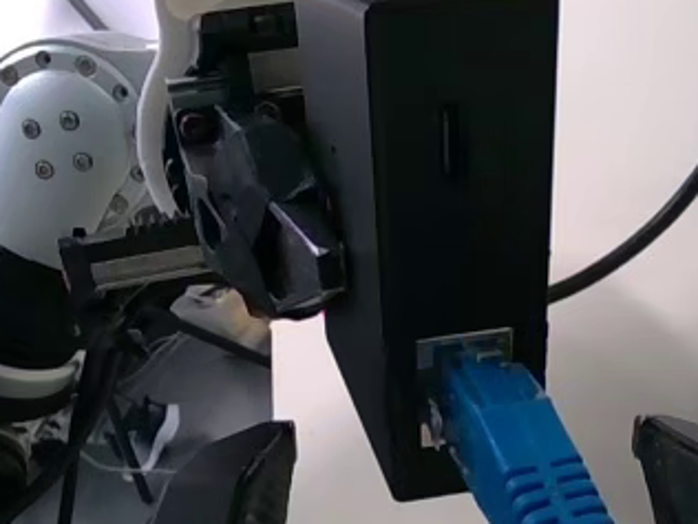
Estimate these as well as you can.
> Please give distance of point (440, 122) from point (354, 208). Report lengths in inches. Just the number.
0.7
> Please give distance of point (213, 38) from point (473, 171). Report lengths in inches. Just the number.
3.4
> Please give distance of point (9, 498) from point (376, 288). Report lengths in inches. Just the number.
9.0
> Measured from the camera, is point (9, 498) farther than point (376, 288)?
yes
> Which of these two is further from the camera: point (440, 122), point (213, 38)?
point (213, 38)
